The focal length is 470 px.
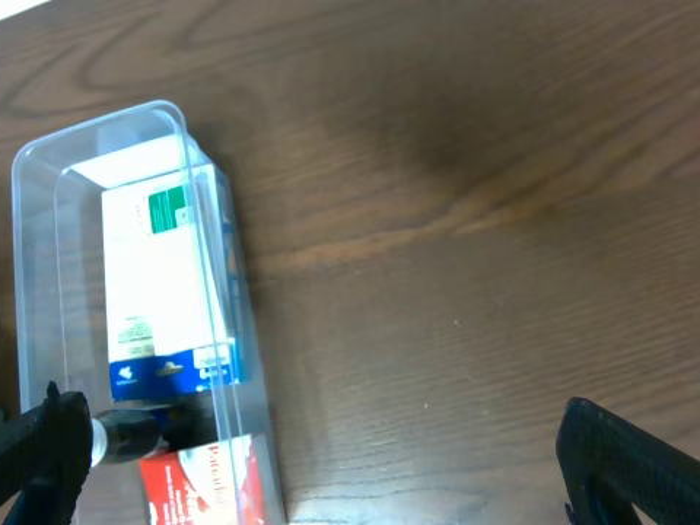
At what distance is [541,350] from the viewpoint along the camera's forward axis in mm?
331

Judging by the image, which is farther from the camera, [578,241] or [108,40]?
[108,40]

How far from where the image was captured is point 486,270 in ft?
1.14

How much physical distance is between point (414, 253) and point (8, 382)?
36.6 cm

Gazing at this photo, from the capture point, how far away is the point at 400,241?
0.36 metres

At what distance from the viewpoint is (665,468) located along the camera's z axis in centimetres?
7.0

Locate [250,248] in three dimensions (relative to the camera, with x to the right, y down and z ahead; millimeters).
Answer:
(-81, -11, 380)

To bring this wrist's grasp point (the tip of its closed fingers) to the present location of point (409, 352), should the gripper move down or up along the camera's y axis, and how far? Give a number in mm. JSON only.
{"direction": "down", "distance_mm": 30}

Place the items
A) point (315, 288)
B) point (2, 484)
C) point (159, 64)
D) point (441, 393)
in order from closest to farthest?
point (2, 484)
point (441, 393)
point (315, 288)
point (159, 64)

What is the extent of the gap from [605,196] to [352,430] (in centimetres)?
24.6

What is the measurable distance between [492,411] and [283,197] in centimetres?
22.3

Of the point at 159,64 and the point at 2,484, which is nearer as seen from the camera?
the point at 2,484

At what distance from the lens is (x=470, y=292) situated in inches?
13.63

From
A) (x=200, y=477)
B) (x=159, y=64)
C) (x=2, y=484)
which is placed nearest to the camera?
(x=2, y=484)

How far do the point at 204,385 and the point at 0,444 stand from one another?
27.0 cm

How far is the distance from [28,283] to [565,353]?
1.186 ft

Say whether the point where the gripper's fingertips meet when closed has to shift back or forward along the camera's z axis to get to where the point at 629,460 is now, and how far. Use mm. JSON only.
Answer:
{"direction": "back", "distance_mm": 18}

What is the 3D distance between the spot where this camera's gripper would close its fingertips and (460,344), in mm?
261

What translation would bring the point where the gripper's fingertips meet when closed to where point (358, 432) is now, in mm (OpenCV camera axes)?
(11, 88, 246)

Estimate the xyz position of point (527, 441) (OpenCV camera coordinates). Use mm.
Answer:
(118, 120, 322)

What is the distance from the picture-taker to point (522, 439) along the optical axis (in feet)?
1.06

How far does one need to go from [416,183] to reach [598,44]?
172mm

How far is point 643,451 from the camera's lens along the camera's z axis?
0.243 ft

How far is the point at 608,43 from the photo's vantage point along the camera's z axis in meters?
0.36

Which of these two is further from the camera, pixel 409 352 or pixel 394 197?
pixel 394 197

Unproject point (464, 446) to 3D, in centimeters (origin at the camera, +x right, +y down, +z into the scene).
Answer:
(7.8, 12.6, 32.8)

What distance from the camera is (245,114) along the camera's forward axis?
1.324ft
